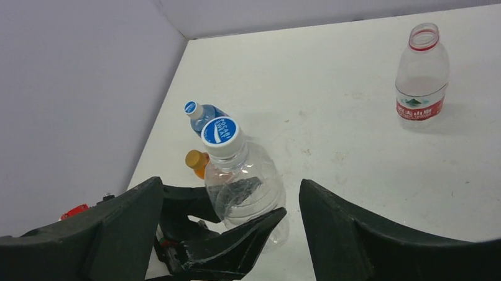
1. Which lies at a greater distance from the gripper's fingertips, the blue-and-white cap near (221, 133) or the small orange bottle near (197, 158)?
The small orange bottle.
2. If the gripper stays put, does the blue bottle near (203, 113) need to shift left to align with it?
No.
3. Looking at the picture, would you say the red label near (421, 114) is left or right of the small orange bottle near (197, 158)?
Right.
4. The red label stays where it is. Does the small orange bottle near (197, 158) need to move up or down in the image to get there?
Up.
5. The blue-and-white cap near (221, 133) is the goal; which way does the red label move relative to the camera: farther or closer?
Closer.
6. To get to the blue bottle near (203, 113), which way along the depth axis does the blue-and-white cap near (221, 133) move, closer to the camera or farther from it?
Farther.
